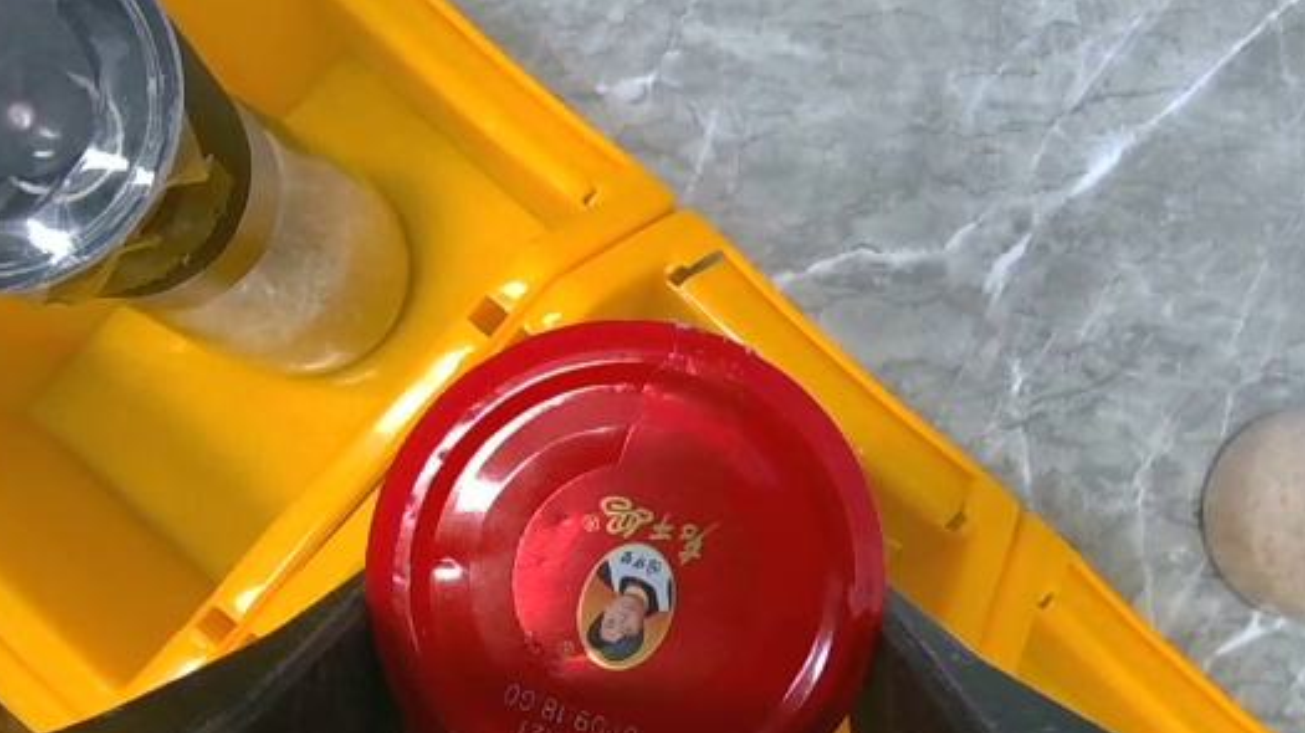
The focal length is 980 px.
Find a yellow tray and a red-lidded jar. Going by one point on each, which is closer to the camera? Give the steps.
Yellow tray: at (118, 498), depth ≈ 28.2 cm
Red-lidded jar: at (625, 545), depth ≈ 12.2 cm
Compare the depths: 12.2 < 28.2
Closer: red-lidded jar
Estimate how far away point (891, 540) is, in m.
0.250
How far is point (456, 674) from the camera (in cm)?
10.5
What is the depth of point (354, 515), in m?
0.208
